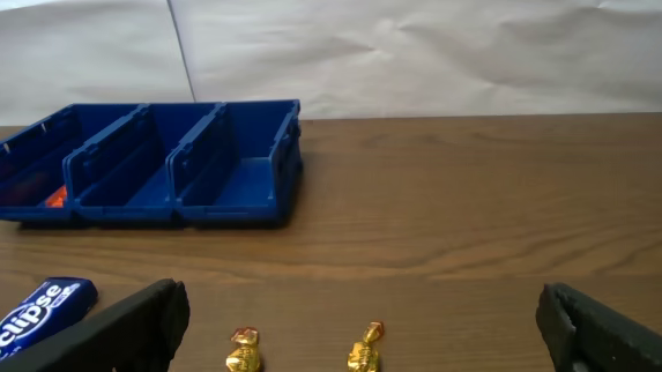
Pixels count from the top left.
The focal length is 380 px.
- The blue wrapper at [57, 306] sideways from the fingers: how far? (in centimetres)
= left: 23
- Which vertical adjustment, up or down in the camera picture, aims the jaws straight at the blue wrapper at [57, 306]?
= down
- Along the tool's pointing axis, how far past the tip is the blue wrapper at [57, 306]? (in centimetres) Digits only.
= 12
